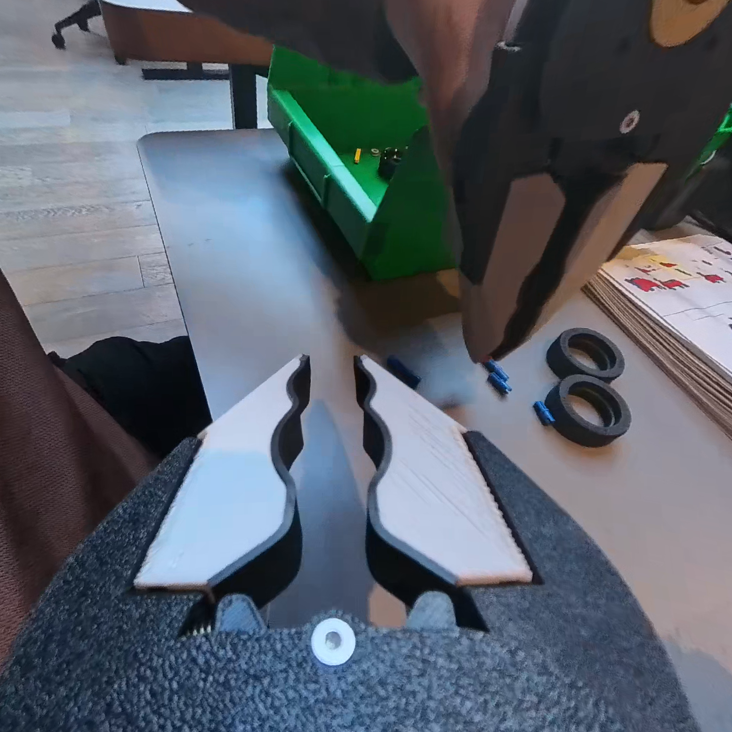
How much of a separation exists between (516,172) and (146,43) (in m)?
0.365

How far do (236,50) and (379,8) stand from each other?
27.6 centimetres

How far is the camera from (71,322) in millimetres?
1021

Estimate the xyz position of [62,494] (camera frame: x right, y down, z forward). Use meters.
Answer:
(-0.126, 0.054, 0.143)

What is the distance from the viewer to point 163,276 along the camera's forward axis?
3.925ft

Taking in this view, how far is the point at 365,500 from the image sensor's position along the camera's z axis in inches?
6.98

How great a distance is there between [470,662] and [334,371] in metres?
0.182

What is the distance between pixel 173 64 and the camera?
7.265ft

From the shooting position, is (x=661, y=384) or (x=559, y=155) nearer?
(x=559, y=155)

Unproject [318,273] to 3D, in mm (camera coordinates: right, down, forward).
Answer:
(-36, -63, 276)

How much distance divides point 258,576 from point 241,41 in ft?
1.450

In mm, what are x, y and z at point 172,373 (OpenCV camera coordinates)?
(-169, 9, 318)

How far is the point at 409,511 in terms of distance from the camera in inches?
2.92

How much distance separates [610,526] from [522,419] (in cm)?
6.7

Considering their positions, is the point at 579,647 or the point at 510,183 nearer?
the point at 579,647

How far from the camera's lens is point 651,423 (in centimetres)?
24.3

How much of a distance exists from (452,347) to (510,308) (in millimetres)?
81

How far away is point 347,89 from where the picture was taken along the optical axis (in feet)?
1.170

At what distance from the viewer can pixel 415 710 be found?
0.042 metres

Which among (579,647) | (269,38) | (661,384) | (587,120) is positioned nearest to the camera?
(579,647)

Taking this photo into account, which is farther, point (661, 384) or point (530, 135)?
point (661, 384)

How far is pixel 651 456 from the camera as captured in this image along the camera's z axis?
0.745 feet

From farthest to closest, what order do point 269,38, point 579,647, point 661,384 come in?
point 661,384 > point 269,38 > point 579,647
